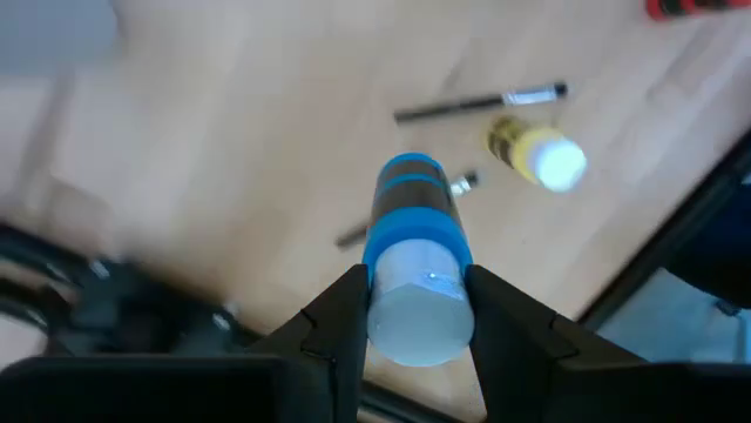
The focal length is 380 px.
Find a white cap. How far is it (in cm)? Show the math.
Position in the image: (559, 160)
Endpoints: (540, 183), (578, 145)
Size in pixels = sqrt((578 - 540)**2 + (183 - 145)**2) = 54 px
Real size ~ 2.8 cm
Distance = focal length * real size / size in pixels = 380 * 2.8 / 54 = 19.7 cm
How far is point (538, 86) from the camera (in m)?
0.290
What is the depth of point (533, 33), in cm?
27.6
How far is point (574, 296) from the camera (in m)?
0.362
